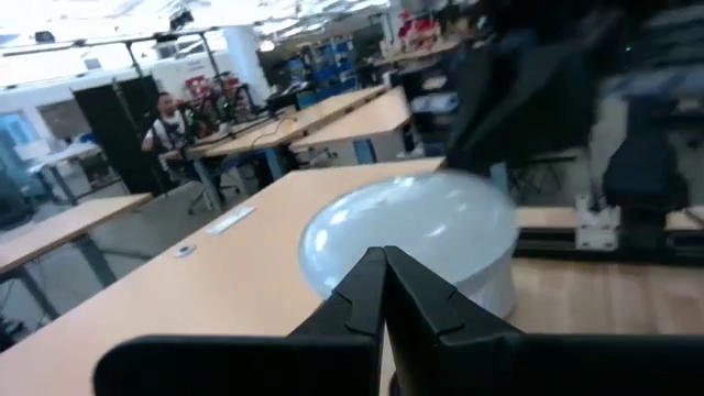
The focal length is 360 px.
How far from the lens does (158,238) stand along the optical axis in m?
3.401

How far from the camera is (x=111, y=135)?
3316mm

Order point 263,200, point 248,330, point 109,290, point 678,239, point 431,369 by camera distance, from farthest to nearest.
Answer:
point 263,200 → point 109,290 → point 248,330 → point 678,239 → point 431,369

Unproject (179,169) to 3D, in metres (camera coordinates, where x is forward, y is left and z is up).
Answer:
(3.495, 1.718, 0.303)

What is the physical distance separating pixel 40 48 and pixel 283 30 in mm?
2794

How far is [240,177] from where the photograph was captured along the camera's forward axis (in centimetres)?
351.5

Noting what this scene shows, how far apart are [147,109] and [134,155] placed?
18.53 inches

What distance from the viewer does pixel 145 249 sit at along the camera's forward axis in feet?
10.663

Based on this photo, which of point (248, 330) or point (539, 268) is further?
point (248, 330)

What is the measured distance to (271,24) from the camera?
494.8 centimetres

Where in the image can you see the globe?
(429,235)

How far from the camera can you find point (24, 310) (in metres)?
2.456

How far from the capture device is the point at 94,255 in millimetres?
2029

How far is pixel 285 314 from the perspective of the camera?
2.133ft

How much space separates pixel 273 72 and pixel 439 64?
12.755ft

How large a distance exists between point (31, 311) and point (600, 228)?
338.0 cm

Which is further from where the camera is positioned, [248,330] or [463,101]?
[248,330]

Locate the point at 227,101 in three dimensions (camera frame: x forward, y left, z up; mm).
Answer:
(3650, 1306, 1017)
